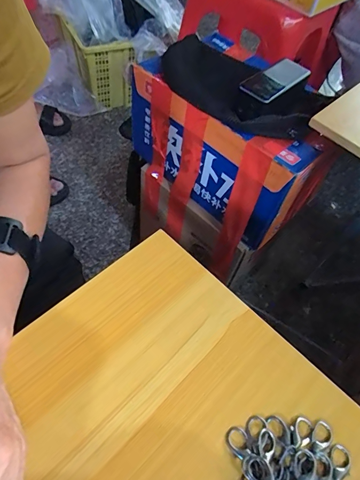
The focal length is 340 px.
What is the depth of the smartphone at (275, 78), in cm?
52.6
